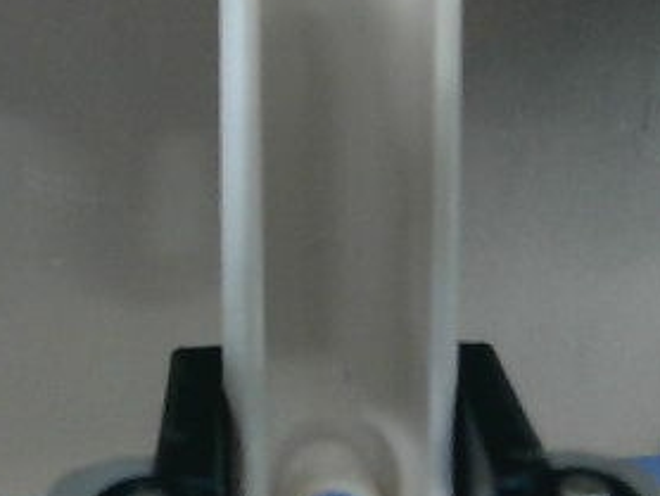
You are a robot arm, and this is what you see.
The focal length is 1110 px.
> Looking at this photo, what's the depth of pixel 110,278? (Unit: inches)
Approximately 9.1 inches
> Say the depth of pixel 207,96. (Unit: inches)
Approximately 8.5 inches
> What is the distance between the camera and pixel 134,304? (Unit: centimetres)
Approximately 23.5 centimetres
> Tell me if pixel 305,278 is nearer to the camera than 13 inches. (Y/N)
Y
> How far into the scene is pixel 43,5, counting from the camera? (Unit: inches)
Approximately 8.0 inches
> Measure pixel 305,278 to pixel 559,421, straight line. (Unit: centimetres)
Approximately 12.6 centimetres
